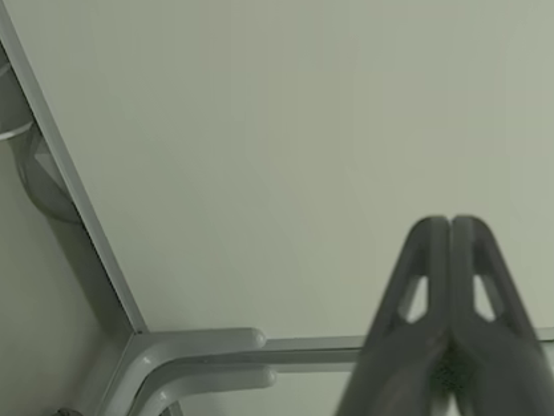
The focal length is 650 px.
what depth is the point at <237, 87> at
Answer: Somewhere near 746 mm.
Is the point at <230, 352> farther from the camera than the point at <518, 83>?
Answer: yes
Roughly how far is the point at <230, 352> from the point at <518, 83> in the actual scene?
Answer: About 578 mm apart.
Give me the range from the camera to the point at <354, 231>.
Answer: That's 828 mm.
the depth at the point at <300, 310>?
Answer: I'd estimate 927 mm.
